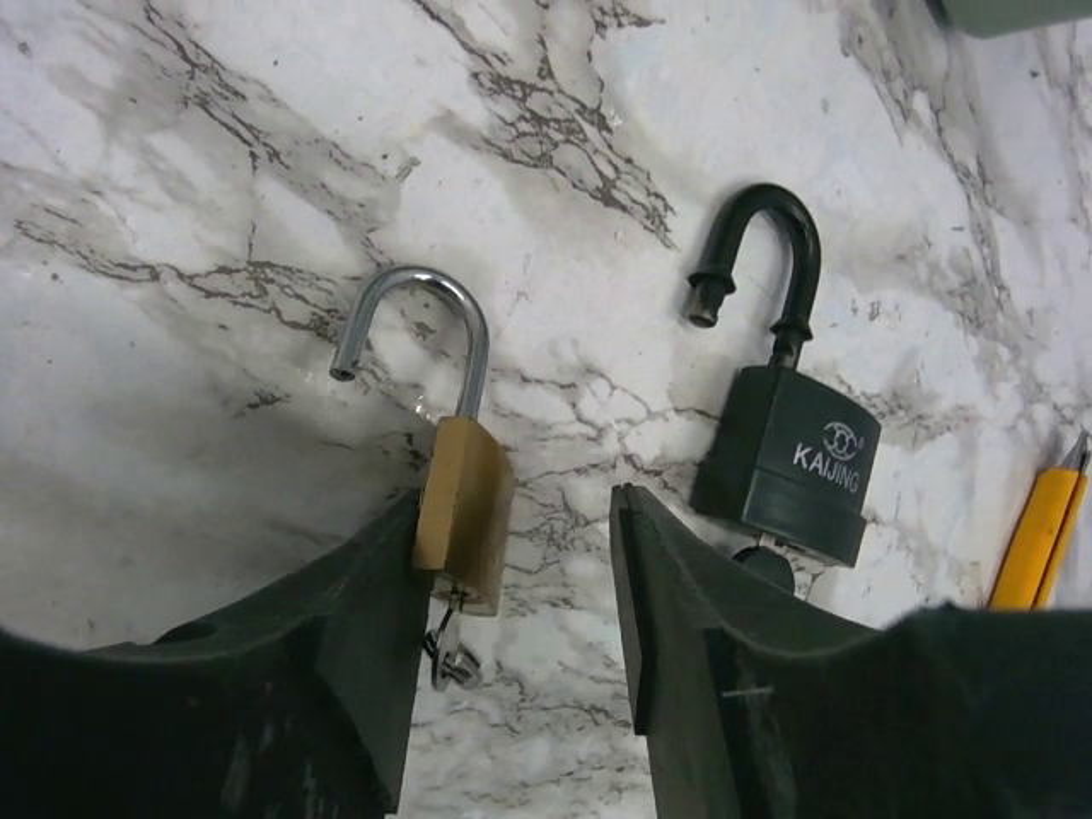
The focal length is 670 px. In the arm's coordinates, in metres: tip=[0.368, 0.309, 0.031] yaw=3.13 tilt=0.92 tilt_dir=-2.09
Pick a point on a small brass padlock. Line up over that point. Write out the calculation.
Small brass padlock: pixel (464, 509)
Going straight down, the gripper lands at: (515, 498)
Error right in the picture ≈ -0.021 m
Error up in the picture ≈ 0.005 m
Picture right, in the arm's axes = (cos(yaw), sin(yaw)) = (cos(3.13), sin(3.13)) = (-1.000, 0.012)
Picture up, in the arm's axes = (-sin(yaw), cos(yaw)) = (-0.012, -1.000)
Move = error right × picture right + error up × picture up = -0.021 × (-1.000, 0.012) + 0.005 × (-0.012, -1.000) = (0.021, -0.005) m
Goal = tip + move = (0.368, 0.309) + (0.021, -0.005) = (0.389, 0.304) m
Length of the move = √(0.021² + (-0.005)²) = 0.022 m
Lined up before the move (within 0.02 m)? 0.022 ≥ 0.02, so no
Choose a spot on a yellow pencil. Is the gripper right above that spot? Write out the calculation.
Yellow pencil: pixel (1045, 533)
Going straight down, the gripper lands at: (515, 498)
Error right in the picture ≈ 0.302 m
Error up in the picture ≈ -0.061 m
Picture right, in the arm's axes = (cos(yaw), sin(yaw)) = (cos(3.13), sin(3.13)) = (-1.000, 0.012)
Picture up, in the arm's axes = (-sin(yaw), cos(yaw)) = (-0.012, -1.000)
Move = error right × picture right + error up × picture up = 0.302 × (-1.000, 0.012) + (-0.061) × (-0.012, -1.000) = (-0.301, 0.065) m
Goal = tip + move = (0.368, 0.309) + (-0.301, 0.065) = (0.067, 0.374) m
Length of the move = √((-0.301)² + 0.065²) = 0.308 m
Lined up (within 0.02 m)? 0.308 ≥ 0.02, so no
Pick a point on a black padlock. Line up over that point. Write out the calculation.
Black padlock: pixel (789, 461)
Going straight down, the gripper lands at: (515, 498)
Error right in the picture ≈ 0.083 m
Error up in the picture ≈ 0.001 m
Picture right, in the arm's axes = (cos(yaw), sin(yaw)) = (cos(3.13), sin(3.13)) = (-1.000, 0.012)
Picture up, in the arm's axes = (-sin(yaw), cos(yaw)) = (-0.012, -1.000)
Move = error right × picture right + error up × picture up = 0.083 × (-1.000, 0.012) + 0.001 × (-0.012, -1.000) = (-0.083, 0.000) m
Goal = tip + move = (0.368, 0.309) + (-0.083, 0.000) = (0.285, 0.309) m
Length of the move = √((-0.083)² + 0.000²) = 0.083 m
Lined up before the move (within 0.02 m)? 0.083 ≥ 0.02, so no
